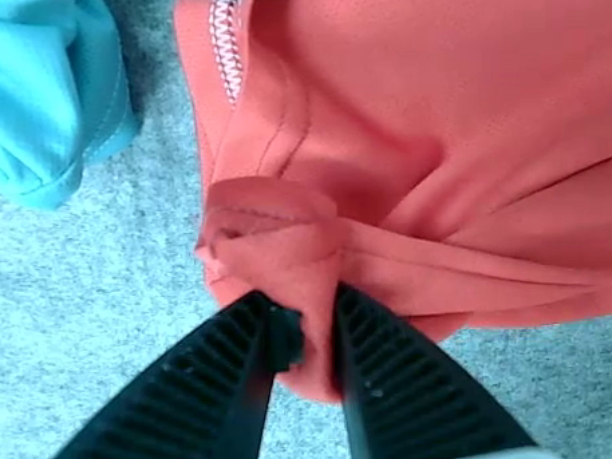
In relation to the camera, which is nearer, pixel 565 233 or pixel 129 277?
pixel 565 233

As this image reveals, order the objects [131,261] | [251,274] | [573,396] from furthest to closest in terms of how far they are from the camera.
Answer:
[573,396] → [131,261] → [251,274]

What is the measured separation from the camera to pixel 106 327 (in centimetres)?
22.0

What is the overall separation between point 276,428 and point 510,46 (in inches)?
6.71

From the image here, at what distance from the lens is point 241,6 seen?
0.142 meters

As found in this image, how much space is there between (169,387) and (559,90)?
11.4 cm

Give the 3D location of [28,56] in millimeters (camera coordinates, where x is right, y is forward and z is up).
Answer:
(-59, 130, 37)

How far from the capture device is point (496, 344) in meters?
0.221

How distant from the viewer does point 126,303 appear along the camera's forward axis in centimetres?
21.4

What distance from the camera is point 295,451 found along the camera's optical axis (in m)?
0.252

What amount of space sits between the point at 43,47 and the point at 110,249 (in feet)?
0.277

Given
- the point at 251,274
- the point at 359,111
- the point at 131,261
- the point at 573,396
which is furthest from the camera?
the point at 573,396

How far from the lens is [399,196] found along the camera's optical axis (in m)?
0.161

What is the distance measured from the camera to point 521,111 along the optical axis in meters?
0.151

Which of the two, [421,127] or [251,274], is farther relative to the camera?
[421,127]

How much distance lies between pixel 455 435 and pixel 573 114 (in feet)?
0.328

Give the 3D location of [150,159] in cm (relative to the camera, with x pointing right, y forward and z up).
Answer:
(-4.7, 18.5, 2.1)

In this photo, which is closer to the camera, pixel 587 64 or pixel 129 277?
pixel 587 64

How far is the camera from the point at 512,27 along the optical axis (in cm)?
13.9

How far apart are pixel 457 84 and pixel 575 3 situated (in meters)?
0.032

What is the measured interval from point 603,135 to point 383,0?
0.068m

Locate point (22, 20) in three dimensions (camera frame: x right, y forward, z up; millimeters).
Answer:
(-60, 130, 44)

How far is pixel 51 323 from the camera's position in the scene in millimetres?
220
